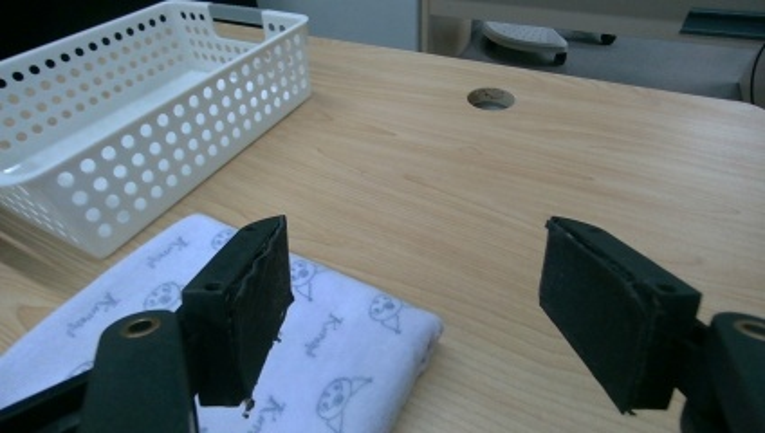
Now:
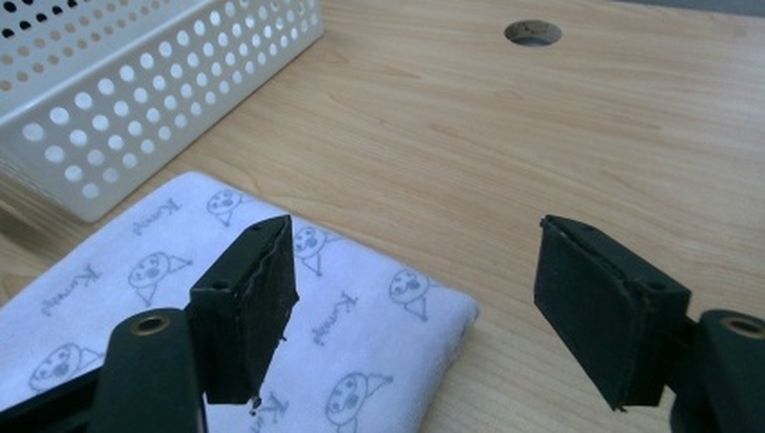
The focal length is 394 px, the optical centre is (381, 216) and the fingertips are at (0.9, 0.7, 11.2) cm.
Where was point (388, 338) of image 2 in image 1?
[368, 348]
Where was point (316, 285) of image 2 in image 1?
[308, 309]
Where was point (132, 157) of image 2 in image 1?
[142, 201]
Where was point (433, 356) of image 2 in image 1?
[405, 360]
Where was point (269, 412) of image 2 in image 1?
[269, 412]
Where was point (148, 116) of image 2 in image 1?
[160, 165]
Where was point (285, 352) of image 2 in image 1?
[282, 363]
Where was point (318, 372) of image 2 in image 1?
[310, 378]
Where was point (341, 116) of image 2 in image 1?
[327, 167]
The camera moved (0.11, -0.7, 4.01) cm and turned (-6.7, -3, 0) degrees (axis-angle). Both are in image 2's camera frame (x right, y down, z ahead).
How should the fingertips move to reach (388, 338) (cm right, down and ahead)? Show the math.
In image 1: (368, 348)
Lens distortion: small
Corrected for the turn = (368, 348) rotated by (6.7, 3, 0) degrees = (389, 298)
Parallax in y = 298 - 338 = -40 px
Pixels from centre = 298 - 216 = 82 px
Depth = (focal length * move down - pixels from centre * move ahead) / parallax = (394 * (-0.7) - 82 * 4.01) / (-40) = (-275.8 - 328.82) / (-40) = -604.62 / (-40) = 15.1 cm
Right of the camera = (x - centre x) * depth / focal length = (388 - 381) * 15.1 / 394 = 0.3 cm
Down from the camera = (y - centre y) * depth / focal length = (338 - 216) * 15.1 / 394 = 4.7 cm
Offset = (right, down, depth) - fingertips = (0.3, 4.7, 15.1) - (0.9, 0.7, 11.2) = (-0.6, 4.0, 3.9) cm
Is that point where the fingertips would close? no
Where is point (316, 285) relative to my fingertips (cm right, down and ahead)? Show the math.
In image 1: (308, 309)
Lens distortion: small
Corrected for the turn = (308, 309) rotated by (6.7, 3, 0) degrees = (330, 261)
Parallax in y = 261 - 285 = -24 px
Pixels from centre = 261 - 216 = 45 px
Depth = (focal length * move down - pixels from centre * move ahead) / parallax = (394 * (-0.7) - 45 * 4.01) / (-24) = (-275.8 - 180.45) / (-24) = -456.25 / (-24) = 19.0 cm
Right of the camera = (x - centre x) * depth / focal length = (316 - 381) * 19.0 / 394 = -3.1 cm
Down from the camera = (y - centre y) * depth / focal length = (285 - 216) * 19.0 / 394 = 3.3 cm
Offset = (right, down, depth) - fingertips = (-3.1, 3.3, 19.0) - (0.9, 0.7, 11.2) = (-4.0, 2.6, 7.8) cm
Is that point where the fingertips would close? no
